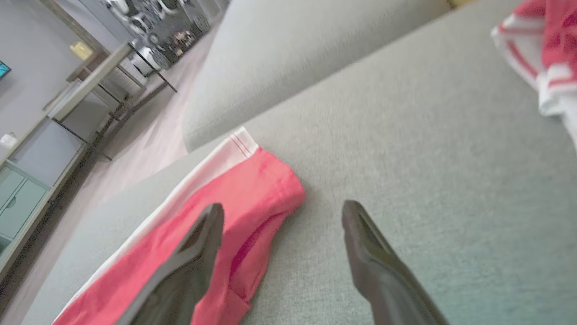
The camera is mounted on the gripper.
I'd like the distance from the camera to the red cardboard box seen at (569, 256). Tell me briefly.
I'd need a view that shows the red cardboard box, and this one doesn't.
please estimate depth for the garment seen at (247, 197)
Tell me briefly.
The garment seen at (247, 197) is at a depth of 22.8 centimetres.
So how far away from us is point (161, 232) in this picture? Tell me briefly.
The range from the camera to point (161, 232) is 26.7 centimetres.
